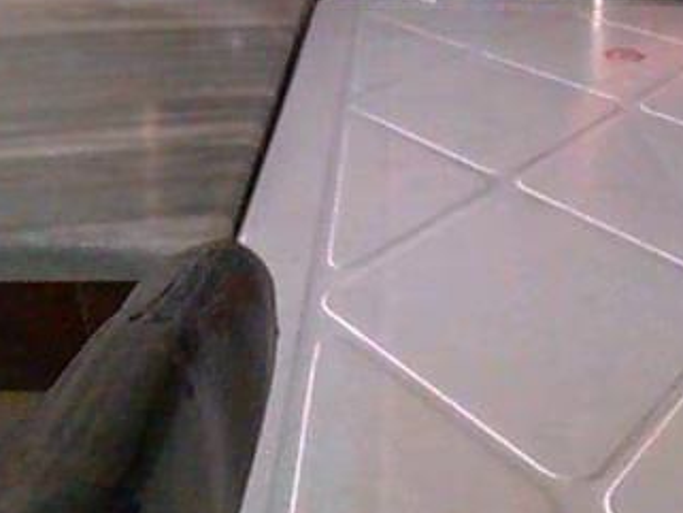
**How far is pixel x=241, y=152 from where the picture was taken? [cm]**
35.5 centimetres

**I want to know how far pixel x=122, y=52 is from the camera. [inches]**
18.3 inches

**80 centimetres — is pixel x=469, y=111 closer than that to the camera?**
Yes

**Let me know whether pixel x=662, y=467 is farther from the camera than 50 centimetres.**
No

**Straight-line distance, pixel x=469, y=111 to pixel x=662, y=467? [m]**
0.230 metres

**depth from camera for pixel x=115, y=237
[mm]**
302 millimetres

